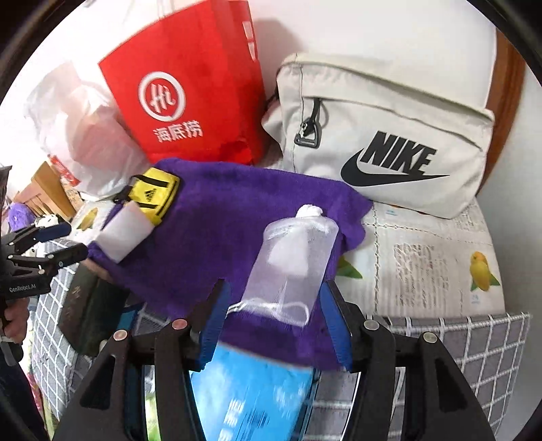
Say which is nearer to the lens: the red paper bag at x=190, y=102 or the blue packet at x=251, y=394. Tell me briefly. Answer: The blue packet is nearer.
What's the distance from my viewpoint to the spot at pixel x=191, y=129? Tell me briefly. Answer: 26.6 cm.
Is the cream Nike bag at x=383, y=136 at a shallower depth than the spot at pixel x=164, y=126? Return a boolean. Answer: true
What is the distance between the camera and the spot at pixel x=423, y=348? Tell me briefly. Answer: Approximately 5.4 cm.
